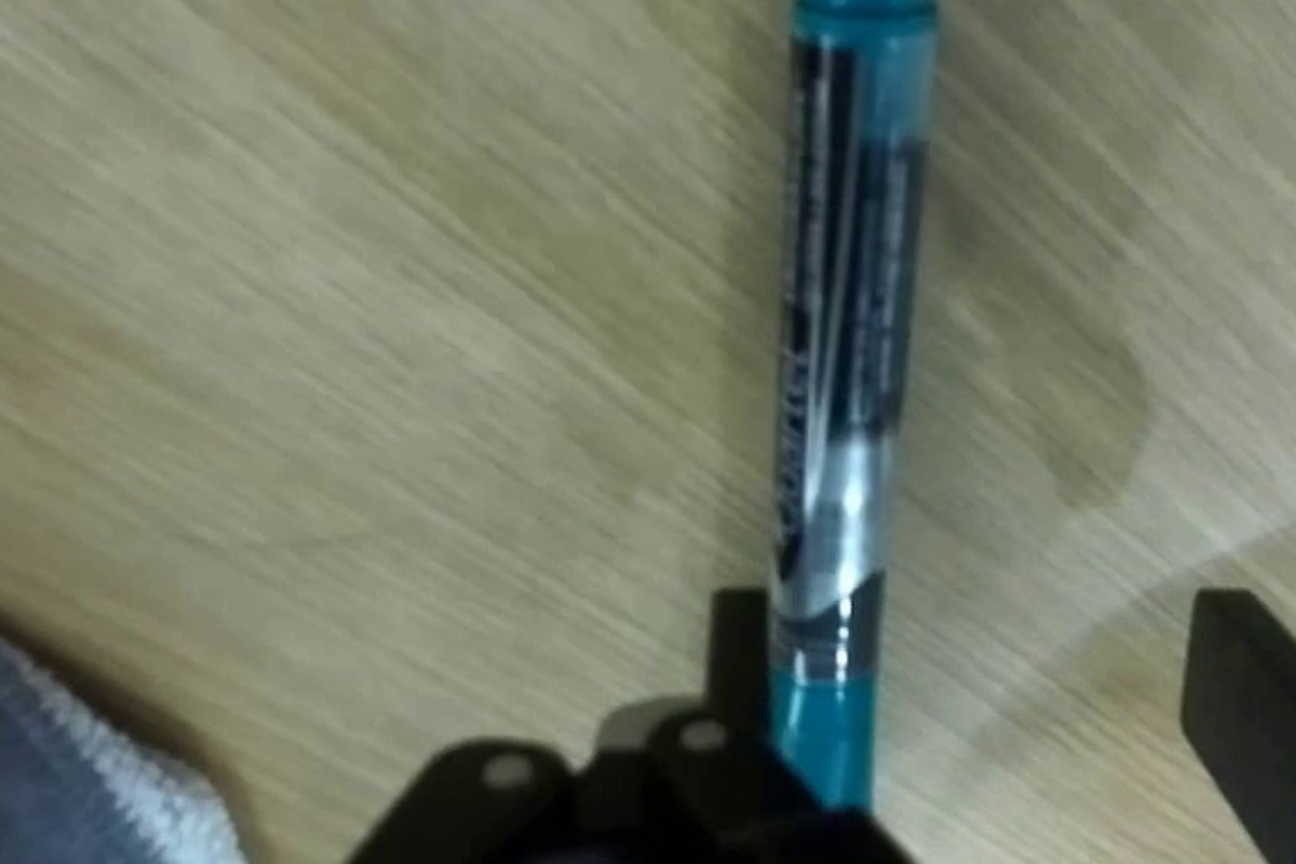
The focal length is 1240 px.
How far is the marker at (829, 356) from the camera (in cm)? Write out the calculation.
Actual size ≈ 1.4 cm
Edges: (784, 354), (907, 361)
Size in the image = √((907 - 784)² + (361 - 354)²) = 123 px
Depth = focal length × actual size / size in the image = 1240 × 1.4 / 123 = 14.1 cm
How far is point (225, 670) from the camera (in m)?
0.19
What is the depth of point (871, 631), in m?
0.16
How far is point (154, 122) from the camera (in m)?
0.14
